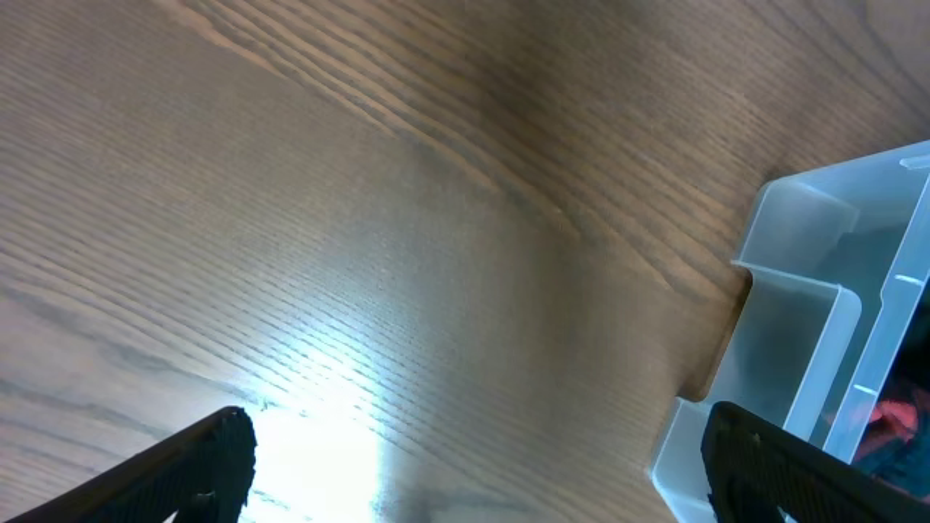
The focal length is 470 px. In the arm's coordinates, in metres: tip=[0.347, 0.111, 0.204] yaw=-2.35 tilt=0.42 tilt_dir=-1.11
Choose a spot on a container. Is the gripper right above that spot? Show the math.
Container: pixel (834, 249)
Spot straight below the gripper: (418, 294)
Offset right in the picture ~ 0.288 m
Offset up in the picture ~ 0.031 m
Picture right, in the arm's axes = (cos(yaw), sin(yaw)) = (cos(-2.35), sin(-2.35)) = (-0.703, -0.711)
Picture up, in the arm's axes = (-sin(yaw), cos(yaw)) = (0.711, -0.703)
Move = offset right * picture right + offset up * picture up = 0.288 * (-0.703, -0.711) + 0.031 * (0.711, -0.703) = (-0.180, -0.227) m
New position = tip + move = (0.347, 0.111) + (-0.180, -0.227) = (0.167, -0.116) m
Distance to move = sqrt((-0.180)**2 + (-0.227)**2) = 0.290 m
Lined up (within 0.02 m)? 0.290 >= 0.02, so no
